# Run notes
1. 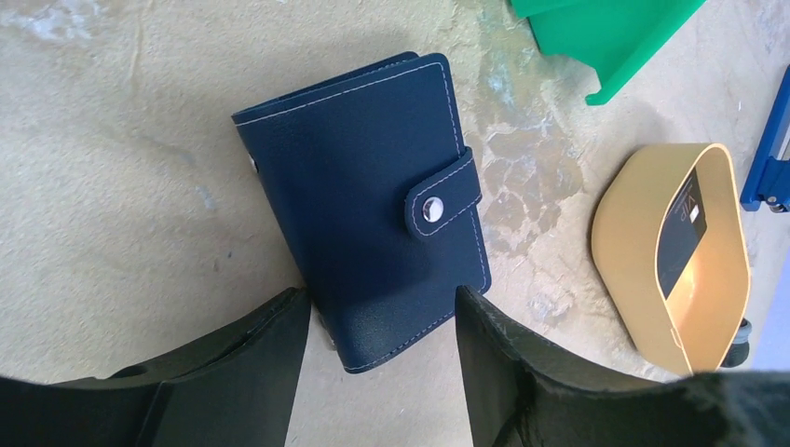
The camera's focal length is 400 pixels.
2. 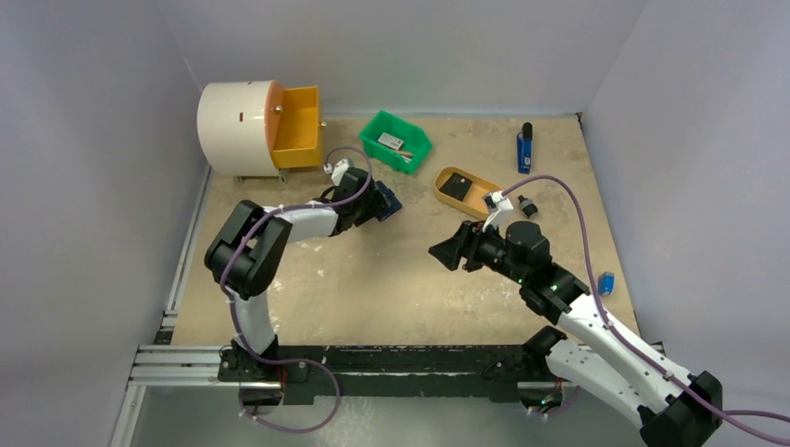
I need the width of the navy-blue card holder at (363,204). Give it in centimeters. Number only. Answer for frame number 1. 7.5
